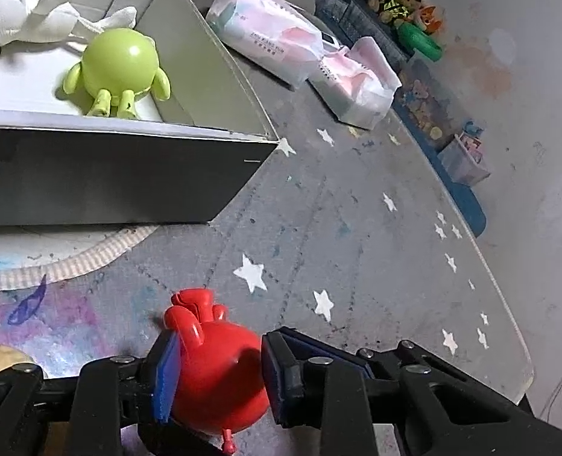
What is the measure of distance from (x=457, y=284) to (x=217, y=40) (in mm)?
366

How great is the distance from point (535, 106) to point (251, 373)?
218.6 cm

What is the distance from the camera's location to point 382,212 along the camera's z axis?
447mm

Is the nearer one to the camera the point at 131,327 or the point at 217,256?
the point at 131,327

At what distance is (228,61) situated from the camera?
0.26 metres

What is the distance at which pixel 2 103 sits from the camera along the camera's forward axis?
0.21 meters

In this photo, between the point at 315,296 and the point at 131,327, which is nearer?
the point at 131,327

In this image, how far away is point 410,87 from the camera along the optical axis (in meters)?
1.97

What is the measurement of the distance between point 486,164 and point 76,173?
2176mm

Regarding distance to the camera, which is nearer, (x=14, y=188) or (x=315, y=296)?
(x=14, y=188)

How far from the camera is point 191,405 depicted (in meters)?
0.16

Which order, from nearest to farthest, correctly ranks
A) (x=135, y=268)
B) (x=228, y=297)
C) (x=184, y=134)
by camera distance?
(x=184, y=134) → (x=135, y=268) → (x=228, y=297)

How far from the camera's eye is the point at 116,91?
0.24 metres

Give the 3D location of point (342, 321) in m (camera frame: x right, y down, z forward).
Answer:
(0.043, 0.064, 0.305)

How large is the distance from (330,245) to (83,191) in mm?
209

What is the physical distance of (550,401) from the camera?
173.5 centimetres

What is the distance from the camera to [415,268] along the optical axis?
0.43 m

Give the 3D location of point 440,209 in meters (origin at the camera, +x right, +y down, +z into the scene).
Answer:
(0.217, -0.025, 0.583)

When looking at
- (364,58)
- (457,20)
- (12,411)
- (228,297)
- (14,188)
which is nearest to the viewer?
(12,411)

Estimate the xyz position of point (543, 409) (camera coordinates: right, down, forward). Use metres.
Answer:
(1.289, 0.849, 1.754)

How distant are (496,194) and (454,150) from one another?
1.156ft

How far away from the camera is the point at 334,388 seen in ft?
0.30

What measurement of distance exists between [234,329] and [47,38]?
224 mm
